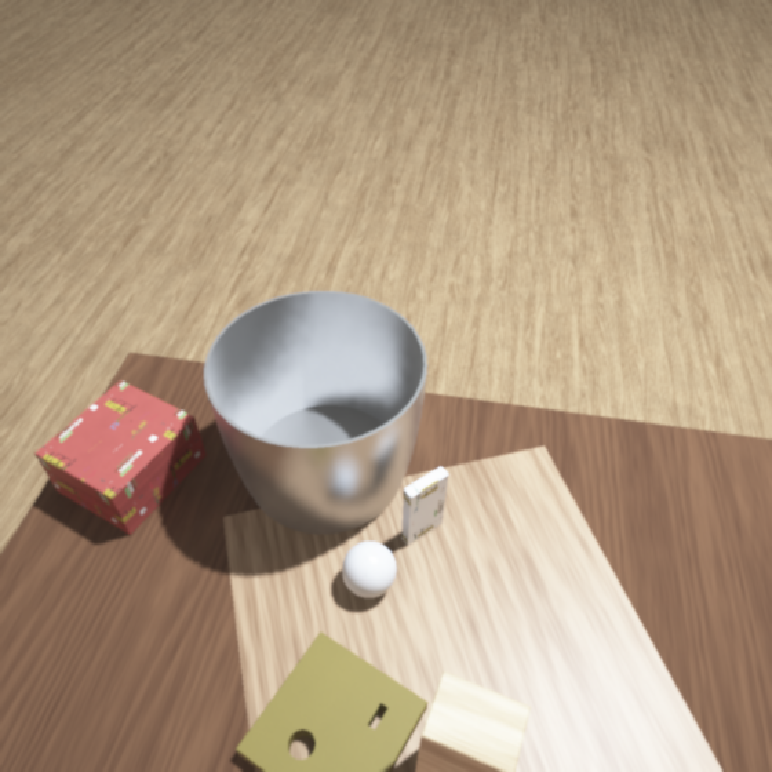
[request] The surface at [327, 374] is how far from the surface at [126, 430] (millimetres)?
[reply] 187 millimetres.
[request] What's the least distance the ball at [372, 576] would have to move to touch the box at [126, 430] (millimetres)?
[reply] 177 millimetres.
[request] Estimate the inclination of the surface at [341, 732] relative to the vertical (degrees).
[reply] 90°.
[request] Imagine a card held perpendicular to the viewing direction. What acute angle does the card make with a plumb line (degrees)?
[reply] 47°.
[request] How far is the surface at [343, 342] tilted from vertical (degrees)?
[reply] 4°.
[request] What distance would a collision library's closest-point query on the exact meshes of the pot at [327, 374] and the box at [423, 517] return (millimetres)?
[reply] 18 millimetres.
